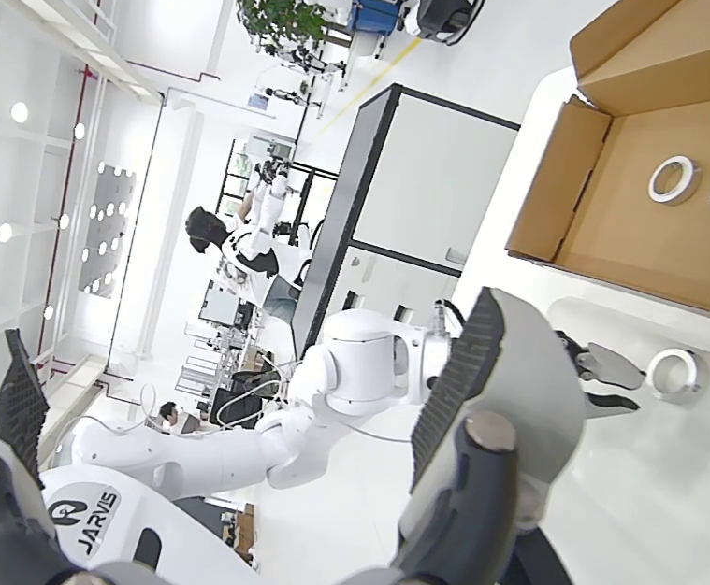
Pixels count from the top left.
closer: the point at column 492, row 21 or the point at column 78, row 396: point at column 492, row 21
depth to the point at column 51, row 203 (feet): 16.9
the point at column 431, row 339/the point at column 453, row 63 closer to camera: point at column 431, row 339
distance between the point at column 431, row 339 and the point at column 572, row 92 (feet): 1.8
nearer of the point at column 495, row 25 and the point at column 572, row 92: point at column 572, row 92
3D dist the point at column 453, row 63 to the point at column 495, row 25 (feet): 1.8
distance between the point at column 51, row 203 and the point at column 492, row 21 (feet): 17.2
